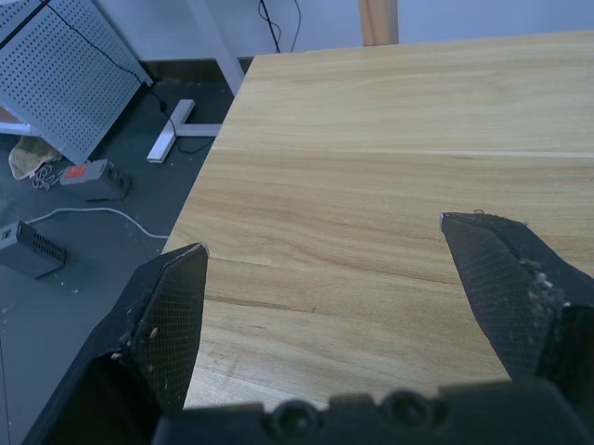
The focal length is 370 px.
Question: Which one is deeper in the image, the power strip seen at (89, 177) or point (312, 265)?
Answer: The power strip seen at (89, 177).

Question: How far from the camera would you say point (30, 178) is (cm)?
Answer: 137.5 cm.

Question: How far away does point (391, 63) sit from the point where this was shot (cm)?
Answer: 28.1 cm.

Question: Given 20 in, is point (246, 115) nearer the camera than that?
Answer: Yes.

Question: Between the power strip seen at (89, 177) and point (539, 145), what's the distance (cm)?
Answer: 121.4 cm.

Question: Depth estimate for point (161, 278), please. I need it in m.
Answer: 0.075 m.

